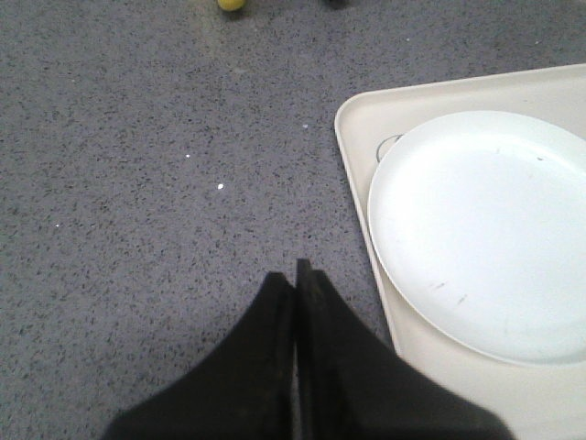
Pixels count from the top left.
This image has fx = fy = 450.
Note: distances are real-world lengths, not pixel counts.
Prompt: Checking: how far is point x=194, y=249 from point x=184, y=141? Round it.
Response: Close to 0.09 m.

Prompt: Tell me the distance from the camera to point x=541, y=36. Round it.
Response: 0.41 m, roughly.

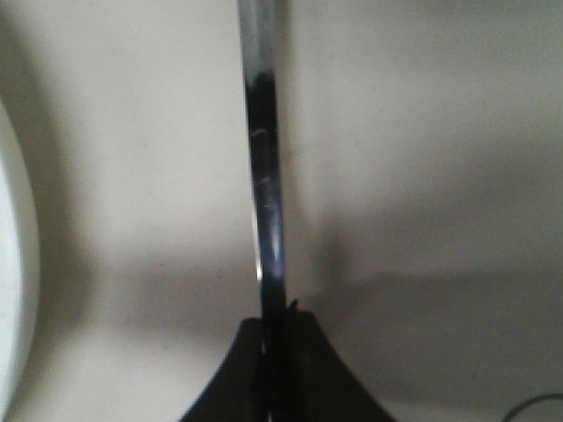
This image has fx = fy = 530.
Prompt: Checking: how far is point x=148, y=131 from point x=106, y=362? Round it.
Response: Close to 0.06 m.

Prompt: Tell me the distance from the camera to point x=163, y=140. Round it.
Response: 0.12 m, roughly.

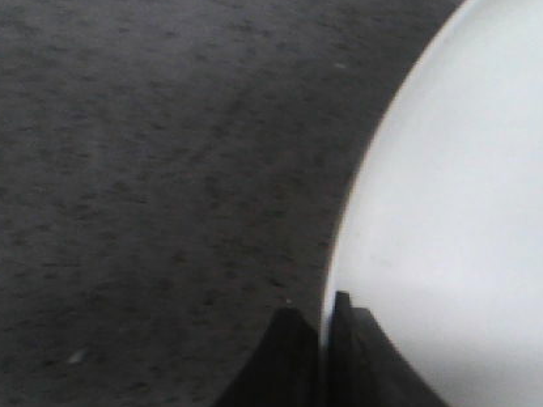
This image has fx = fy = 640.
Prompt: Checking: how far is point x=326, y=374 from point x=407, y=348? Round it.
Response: Close to 0.05 m.

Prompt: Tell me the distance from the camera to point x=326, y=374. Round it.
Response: 0.11 m, roughly.

